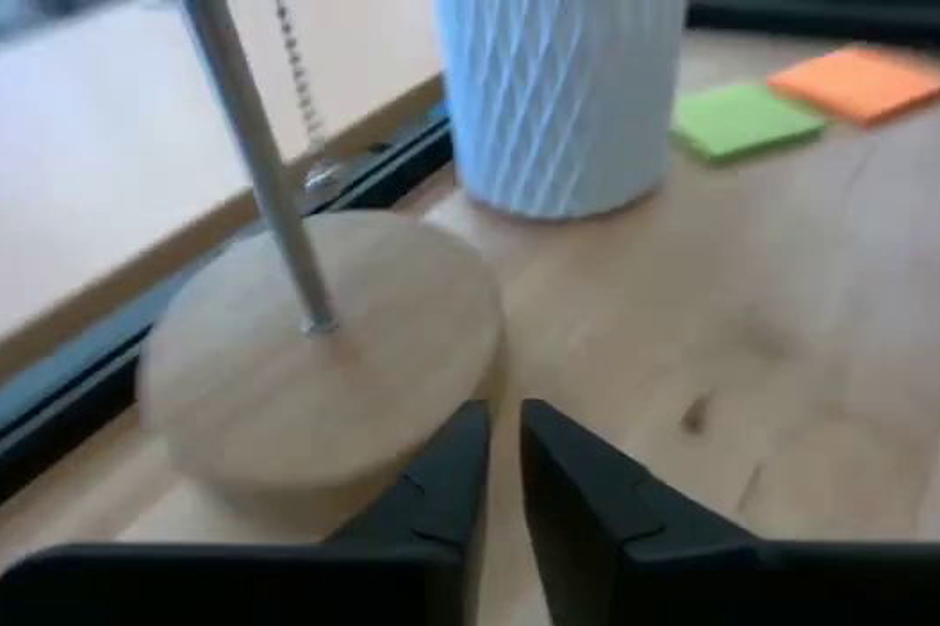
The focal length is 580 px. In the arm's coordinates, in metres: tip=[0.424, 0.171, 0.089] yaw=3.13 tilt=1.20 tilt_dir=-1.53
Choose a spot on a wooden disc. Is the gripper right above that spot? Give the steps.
Wooden disc: at (320, 366)
Where the gripper would land: (534, 623)
Error right in the picture: about -0.068 m
Error up in the picture: about 0.076 m
Picture right, in the arm's axes = (cos(yaw), sin(yaw)) = (cos(3.13), sin(3.13)) = (-1.000, 0.012)
Picture up, in the arm's axes = (-sin(yaw), cos(yaw)) = (-0.012, -1.000)
Move = error right * picture right + error up * picture up = -0.068 * (-1.000, 0.012) + 0.076 * (-0.012, -1.000) = (0.067, -0.077) m
New position = tip + move = (0.424, 0.171) + (0.067, -0.077) = (0.491, 0.094) m
Length of the move = sqrt(0.067^2 + (-0.077)^2) = 0.102 m
Lined up (within 0.02 m)? 0.102 >= 0.02, so no
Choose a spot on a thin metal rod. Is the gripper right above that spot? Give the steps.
Thin metal rod: at (263, 170)
Where the gripper would land: (534, 623)
Error right in the picture: about -0.067 m
Error up in the picture: about 0.091 m
Picture right, in the arm's axes = (cos(yaw), sin(yaw)) = (cos(3.13), sin(3.13)) = (-1.000, 0.012)
Picture up, in the arm's axes = (-sin(yaw), cos(yaw)) = (-0.012, -1.000)
Move = error right * picture right + error up * picture up = -0.067 * (-1.000, 0.012) + 0.091 * (-0.012, -1.000) = (0.066, -0.092) m
New position = tip + move = (0.424, 0.171) + (0.066, -0.092) = (0.490, 0.079) m
Length of the move = sqrt(0.066^2 + (-0.092)^2) = 0.113 m
Lined up (within 0.02 m)? 0.113 >= 0.02, so no
